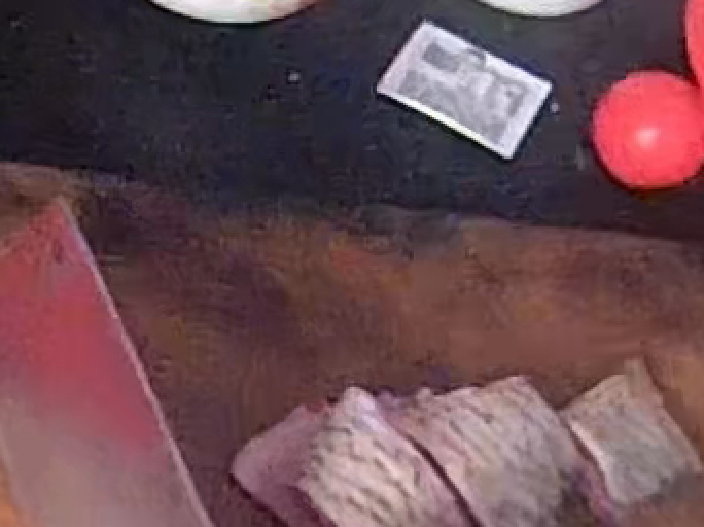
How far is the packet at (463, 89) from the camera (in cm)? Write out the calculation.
Endpoints: (396, 53), (532, 125)
Actual size ≈ 7.2 cm
Size in the image = √((532 - 396)² + (125 - 53)²) = 154 px
Focal length ≈ 1270 px
Distance = focal length · actual size / size in the image = 1270 · 7.2 / 154 = 59.4 cm
